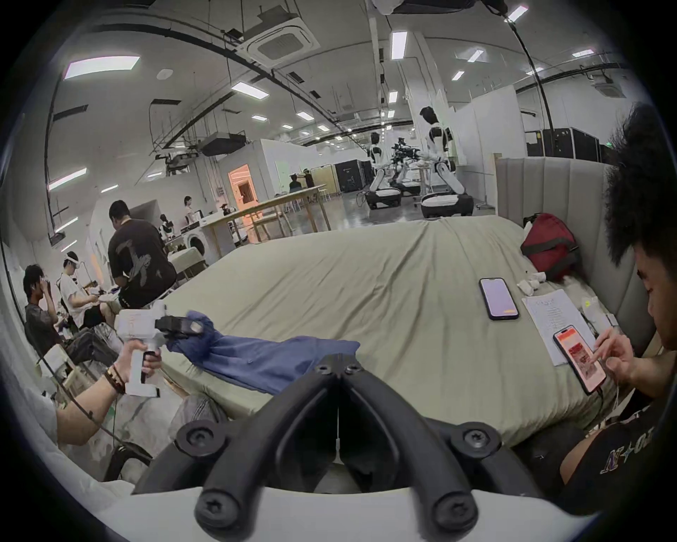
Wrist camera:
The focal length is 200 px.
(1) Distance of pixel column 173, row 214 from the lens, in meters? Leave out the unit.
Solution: 5.383
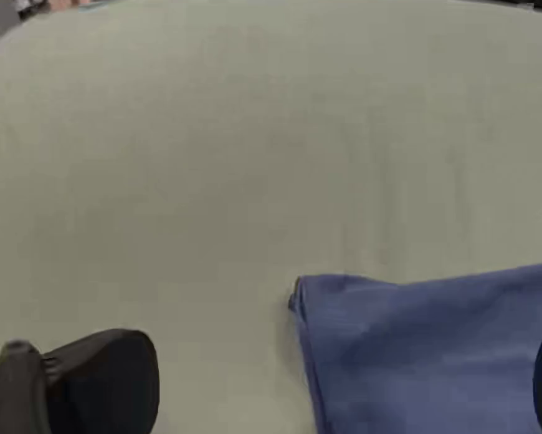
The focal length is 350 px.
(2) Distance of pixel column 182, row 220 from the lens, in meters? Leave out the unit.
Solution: 0.238
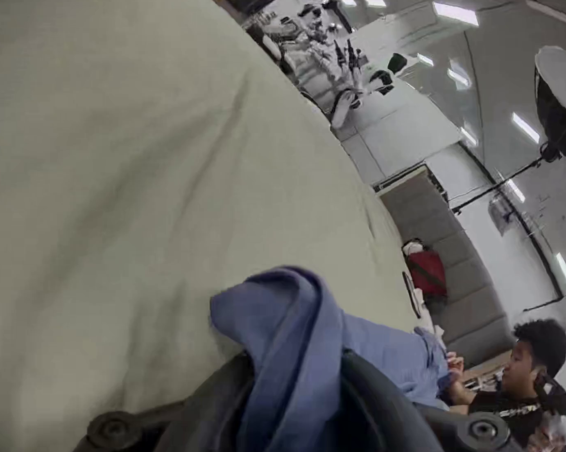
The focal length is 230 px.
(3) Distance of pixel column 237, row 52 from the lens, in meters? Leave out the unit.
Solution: 0.372
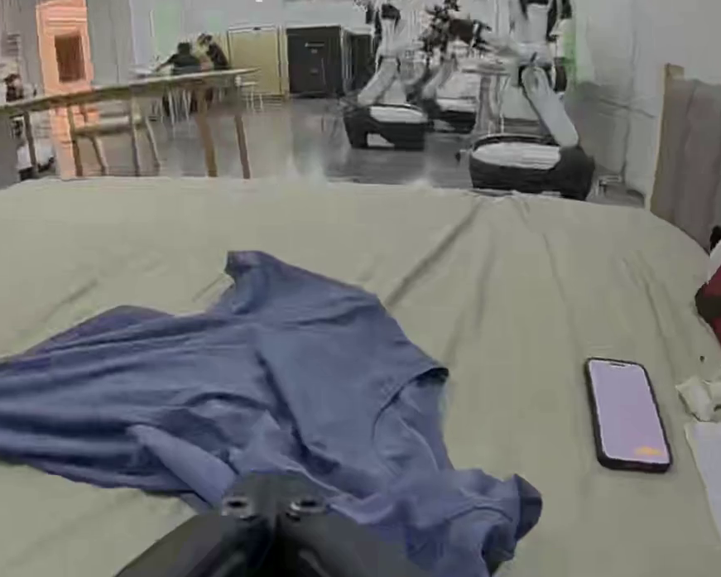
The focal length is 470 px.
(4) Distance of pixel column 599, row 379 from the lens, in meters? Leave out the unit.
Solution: 0.482
